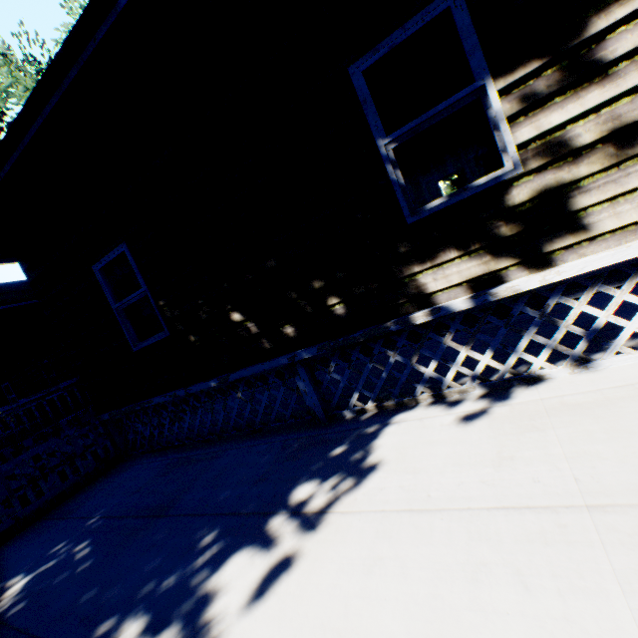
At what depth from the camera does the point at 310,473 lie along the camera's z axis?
3.32 meters

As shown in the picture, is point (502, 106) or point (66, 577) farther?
point (66, 577)

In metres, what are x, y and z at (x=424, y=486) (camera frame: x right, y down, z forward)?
(0.82, 1.31, 2.48)

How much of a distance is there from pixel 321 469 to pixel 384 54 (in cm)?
405

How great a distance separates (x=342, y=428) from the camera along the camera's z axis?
13.1 feet

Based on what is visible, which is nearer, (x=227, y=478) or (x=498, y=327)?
(x=227, y=478)

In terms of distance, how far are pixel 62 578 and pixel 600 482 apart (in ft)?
16.2

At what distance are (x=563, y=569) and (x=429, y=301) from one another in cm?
229

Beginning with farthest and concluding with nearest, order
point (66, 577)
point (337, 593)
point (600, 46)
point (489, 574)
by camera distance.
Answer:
point (66, 577) > point (600, 46) > point (337, 593) > point (489, 574)

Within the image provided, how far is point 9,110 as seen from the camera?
48.4 feet

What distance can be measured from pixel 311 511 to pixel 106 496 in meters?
4.23

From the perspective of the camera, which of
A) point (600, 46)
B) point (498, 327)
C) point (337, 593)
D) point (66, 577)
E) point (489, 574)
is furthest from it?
point (498, 327)

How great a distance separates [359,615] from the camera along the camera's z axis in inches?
69.6

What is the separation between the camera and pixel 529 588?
1.56 m

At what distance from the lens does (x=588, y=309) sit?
2916 millimetres

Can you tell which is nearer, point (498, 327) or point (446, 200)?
point (446, 200)

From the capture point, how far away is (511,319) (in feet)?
10.4

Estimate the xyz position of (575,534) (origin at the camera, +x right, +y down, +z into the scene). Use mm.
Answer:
(1371, 1153, 1704)

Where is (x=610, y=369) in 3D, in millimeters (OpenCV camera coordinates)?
(2665, 460, 2916)

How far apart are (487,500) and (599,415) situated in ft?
3.84

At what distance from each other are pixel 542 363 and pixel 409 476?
179 cm

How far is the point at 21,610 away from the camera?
3.11 m

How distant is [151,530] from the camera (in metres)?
3.53
